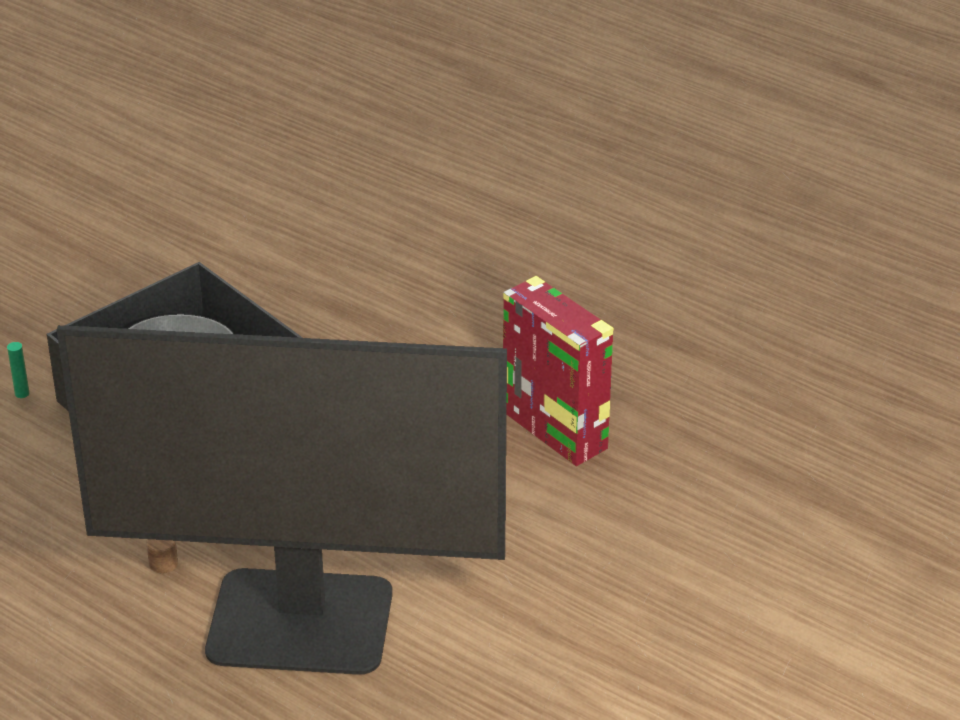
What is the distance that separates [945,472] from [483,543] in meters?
0.721

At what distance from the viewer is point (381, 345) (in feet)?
8.299

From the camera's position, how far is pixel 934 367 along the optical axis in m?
3.227

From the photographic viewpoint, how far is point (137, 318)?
3.194 meters

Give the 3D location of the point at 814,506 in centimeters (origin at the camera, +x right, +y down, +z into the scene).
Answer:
(44.7, 19.6, 298.9)

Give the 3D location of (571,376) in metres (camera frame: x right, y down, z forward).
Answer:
(0.122, 0.022, 2.972)

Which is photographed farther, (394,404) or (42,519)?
(42,519)

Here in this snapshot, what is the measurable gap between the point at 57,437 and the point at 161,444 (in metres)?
0.503

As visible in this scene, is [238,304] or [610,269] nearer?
[238,304]

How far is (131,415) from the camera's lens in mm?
2624

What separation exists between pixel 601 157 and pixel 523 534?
3.042 ft

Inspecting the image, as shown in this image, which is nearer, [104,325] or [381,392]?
[381,392]

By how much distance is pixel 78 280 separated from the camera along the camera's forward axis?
3399 mm

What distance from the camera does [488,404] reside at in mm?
2567

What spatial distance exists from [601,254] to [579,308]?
1.561 feet

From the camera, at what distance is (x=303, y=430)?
261.5 cm

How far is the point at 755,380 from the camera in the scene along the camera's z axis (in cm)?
320.4

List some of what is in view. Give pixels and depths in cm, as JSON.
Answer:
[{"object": "cylinder", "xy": [162, 555], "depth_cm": 286.8}]
